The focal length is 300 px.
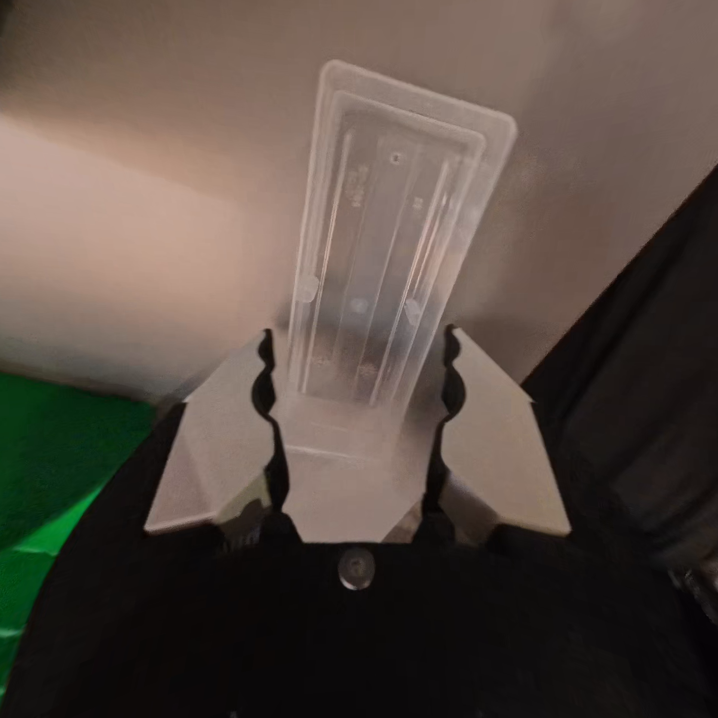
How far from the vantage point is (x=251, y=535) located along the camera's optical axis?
7.0cm

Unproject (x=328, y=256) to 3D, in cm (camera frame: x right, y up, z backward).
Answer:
(-1.4, 4.8, -14.0)

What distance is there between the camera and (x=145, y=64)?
0.107 meters

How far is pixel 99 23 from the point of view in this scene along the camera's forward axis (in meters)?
0.102

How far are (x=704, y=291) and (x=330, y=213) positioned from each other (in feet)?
0.605

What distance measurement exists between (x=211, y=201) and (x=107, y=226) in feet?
0.162

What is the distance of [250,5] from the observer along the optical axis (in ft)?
0.329

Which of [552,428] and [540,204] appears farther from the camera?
[540,204]

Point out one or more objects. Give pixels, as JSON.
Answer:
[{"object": "clear drawer", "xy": [388, 248]}]

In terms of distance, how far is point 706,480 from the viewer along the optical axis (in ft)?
0.629

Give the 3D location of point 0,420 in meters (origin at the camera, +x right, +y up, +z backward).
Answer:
(-0.164, -0.028, -0.138)

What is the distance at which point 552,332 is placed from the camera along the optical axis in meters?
0.159

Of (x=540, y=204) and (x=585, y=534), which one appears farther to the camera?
(x=540, y=204)

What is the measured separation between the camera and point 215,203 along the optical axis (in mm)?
129

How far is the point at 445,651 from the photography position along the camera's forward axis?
0.041 m

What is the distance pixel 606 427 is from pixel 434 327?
13.1 centimetres

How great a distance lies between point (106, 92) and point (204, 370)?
120 mm
